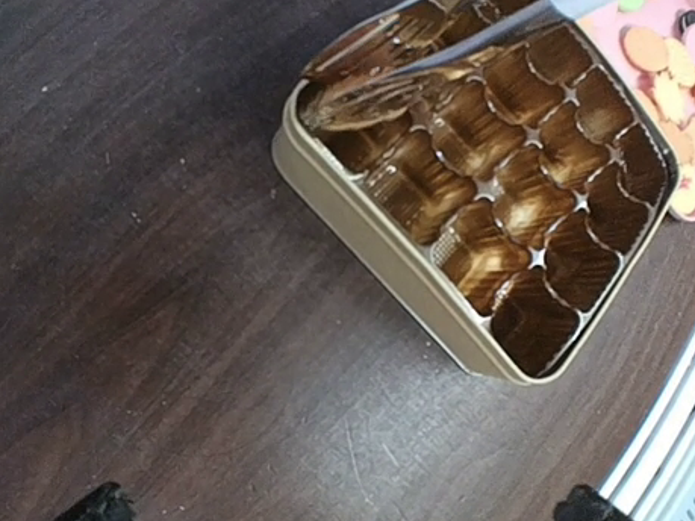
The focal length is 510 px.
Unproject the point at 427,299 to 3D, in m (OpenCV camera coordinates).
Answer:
(0.038, 0.018, 0.238)

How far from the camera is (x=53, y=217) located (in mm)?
227

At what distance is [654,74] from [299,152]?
30.5 cm

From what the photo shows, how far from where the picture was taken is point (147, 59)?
24.8cm

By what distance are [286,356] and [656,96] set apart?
32.4 centimetres

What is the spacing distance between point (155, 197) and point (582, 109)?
254mm

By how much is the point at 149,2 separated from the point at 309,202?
15.1 cm

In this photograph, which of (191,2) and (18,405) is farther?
(191,2)

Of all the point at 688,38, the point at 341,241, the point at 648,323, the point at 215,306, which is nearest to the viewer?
the point at 215,306

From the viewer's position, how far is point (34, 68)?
23.0 cm

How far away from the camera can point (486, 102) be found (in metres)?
0.242

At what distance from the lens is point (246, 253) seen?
0.251 m

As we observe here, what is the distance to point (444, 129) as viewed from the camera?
10.85 inches

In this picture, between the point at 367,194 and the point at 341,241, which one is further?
the point at 341,241

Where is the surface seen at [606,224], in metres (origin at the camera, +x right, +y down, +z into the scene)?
(0.157, -0.021, 0.282)

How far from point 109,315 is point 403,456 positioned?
0.553ft

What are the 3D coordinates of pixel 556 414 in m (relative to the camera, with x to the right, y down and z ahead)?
(0.129, 0.095, 0.288)

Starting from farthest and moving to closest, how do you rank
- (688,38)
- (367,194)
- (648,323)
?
(688,38)
(648,323)
(367,194)

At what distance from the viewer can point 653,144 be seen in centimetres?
27.3

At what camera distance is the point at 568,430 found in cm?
28.9

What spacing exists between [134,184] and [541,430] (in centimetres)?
27.0

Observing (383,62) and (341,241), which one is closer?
(383,62)

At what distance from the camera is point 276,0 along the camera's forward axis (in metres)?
0.271
